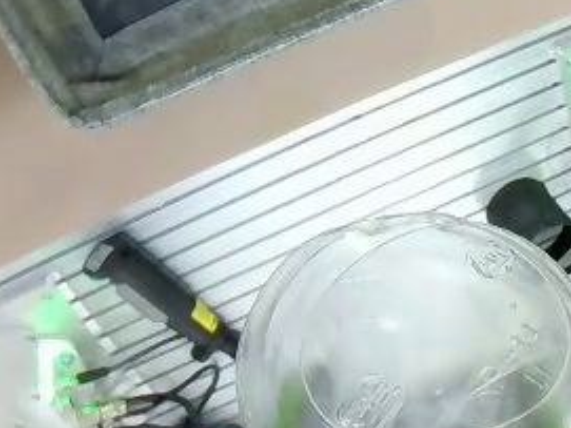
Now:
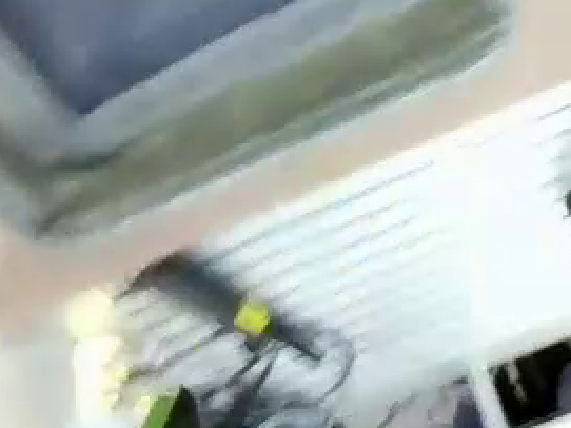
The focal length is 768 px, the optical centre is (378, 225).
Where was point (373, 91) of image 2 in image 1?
[358, 0]
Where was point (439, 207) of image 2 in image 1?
[378, 210]
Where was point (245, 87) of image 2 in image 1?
[246, 18]
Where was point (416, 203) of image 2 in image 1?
[357, 205]
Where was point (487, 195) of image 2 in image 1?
[421, 199]
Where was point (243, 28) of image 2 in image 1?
out of view
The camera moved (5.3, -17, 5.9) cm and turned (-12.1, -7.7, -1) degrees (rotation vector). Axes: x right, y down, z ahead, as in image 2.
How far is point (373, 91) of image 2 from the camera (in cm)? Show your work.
Match in image 1: (358, 0)
Lens distortion: too large to triangulate
Depth by eye: about 36.5 cm
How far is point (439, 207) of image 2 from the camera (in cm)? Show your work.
Match in image 1: (378, 210)
Lens distortion: small
Without the rotation = (378, 210) rotated by (12.1, 7.7, 1) degrees = (485, 44)
Shift in y = 44 - 207 = -163 px
Pixels from centre = 44 - 225 = -181 px
Depth = (focal length * move down - pixels from centre * move ahead) / shift = (768 * (-17) - (-181) * 5.9) / (-163) = (-13056 - (-1067.9)) / (-163) = -11988.1 / (-163) = 73.5 cm
